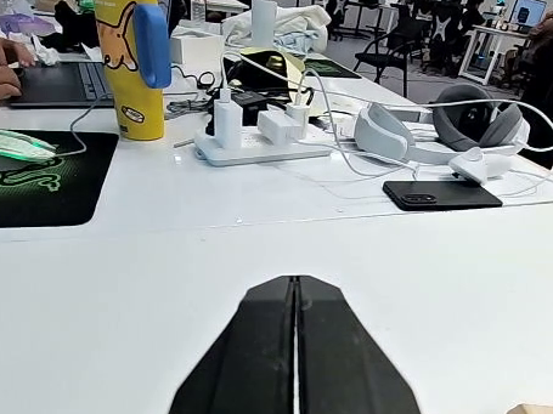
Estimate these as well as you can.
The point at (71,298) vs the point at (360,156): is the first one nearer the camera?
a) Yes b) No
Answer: a) Yes
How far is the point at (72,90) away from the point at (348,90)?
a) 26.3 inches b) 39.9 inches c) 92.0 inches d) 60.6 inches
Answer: a) 26.3 inches
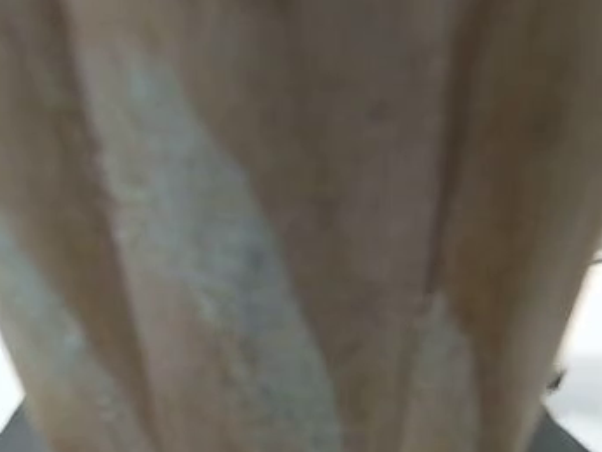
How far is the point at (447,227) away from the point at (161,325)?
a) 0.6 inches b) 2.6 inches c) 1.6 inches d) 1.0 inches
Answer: d) 1.0 inches
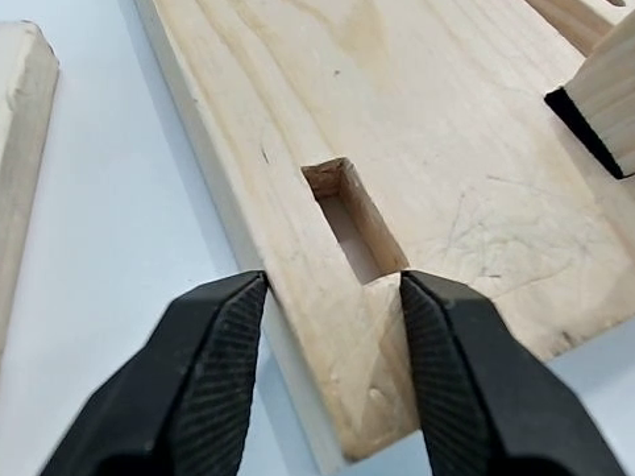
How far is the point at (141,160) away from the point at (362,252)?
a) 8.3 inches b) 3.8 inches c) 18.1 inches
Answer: b) 3.8 inches
